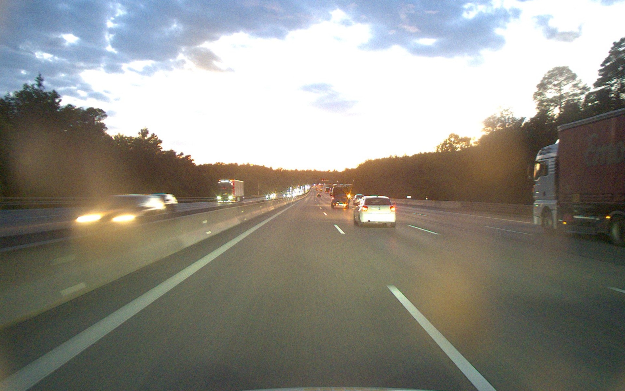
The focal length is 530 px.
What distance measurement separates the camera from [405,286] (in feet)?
28.9

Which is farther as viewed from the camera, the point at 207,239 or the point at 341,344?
the point at 207,239

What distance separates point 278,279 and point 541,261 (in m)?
6.41

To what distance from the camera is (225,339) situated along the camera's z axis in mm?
5563

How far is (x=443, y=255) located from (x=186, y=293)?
294 inches

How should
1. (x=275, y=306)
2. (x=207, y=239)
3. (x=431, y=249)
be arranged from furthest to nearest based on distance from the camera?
(x=207, y=239) → (x=431, y=249) → (x=275, y=306)

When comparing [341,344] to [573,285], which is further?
[573,285]

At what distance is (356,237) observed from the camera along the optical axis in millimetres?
18516

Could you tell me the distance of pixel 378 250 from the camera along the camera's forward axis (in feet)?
47.4

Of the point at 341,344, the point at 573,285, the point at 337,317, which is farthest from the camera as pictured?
the point at 573,285

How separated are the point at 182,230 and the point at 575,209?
14000 millimetres

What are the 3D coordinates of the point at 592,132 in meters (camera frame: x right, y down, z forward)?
(9.30, -1.93, 17.80)

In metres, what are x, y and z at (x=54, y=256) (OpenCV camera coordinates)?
(-3.63, 0.84, 7.25)

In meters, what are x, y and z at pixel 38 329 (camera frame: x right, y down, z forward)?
(-3.10, 1.45, 5.84)

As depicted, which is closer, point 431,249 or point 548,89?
point 431,249

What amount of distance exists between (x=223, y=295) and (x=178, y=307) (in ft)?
2.93

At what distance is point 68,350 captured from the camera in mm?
5073

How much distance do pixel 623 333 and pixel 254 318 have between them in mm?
4225

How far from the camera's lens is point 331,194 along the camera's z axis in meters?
61.8

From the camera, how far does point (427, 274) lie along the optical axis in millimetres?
10140

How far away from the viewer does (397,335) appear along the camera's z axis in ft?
18.7

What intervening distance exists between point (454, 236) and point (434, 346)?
14.6 meters

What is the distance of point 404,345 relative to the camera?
5.40 meters
